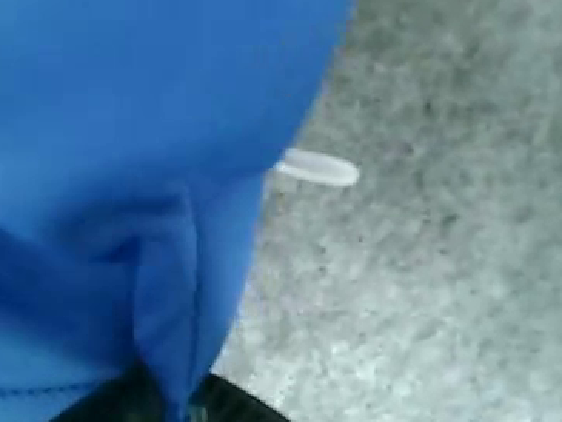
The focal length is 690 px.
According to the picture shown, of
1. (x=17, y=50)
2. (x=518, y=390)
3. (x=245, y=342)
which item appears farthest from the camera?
(x=518, y=390)

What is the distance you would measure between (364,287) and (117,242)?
0.044 metres

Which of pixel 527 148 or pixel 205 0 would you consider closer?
pixel 205 0

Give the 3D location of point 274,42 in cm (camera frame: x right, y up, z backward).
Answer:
(-0.1, 2.4, -10.3)

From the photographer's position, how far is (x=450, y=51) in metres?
0.114

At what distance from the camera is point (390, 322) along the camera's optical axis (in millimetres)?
129

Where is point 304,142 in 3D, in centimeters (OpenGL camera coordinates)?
(0.4, 1.1, -11.1)

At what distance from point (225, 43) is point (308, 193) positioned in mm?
28

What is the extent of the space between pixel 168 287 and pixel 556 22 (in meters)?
0.074

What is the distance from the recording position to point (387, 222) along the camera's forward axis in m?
0.121

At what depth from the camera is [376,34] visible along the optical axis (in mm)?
109

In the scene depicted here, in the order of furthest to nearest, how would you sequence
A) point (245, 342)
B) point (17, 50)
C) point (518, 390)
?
point (518, 390) > point (245, 342) > point (17, 50)

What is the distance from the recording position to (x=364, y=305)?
0.413ft

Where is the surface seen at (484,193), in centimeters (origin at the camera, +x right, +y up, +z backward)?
(3.5, 0.3, -12.5)

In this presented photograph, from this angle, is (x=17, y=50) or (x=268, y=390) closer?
(x=17, y=50)

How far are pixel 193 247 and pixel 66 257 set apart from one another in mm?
20

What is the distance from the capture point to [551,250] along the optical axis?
0.134 metres

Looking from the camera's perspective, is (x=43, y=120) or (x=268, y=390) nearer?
(x=43, y=120)

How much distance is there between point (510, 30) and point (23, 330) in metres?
0.090

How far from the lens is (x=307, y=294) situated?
121 millimetres

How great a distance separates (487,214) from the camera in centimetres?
12.7

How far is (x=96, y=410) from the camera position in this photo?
0.351ft
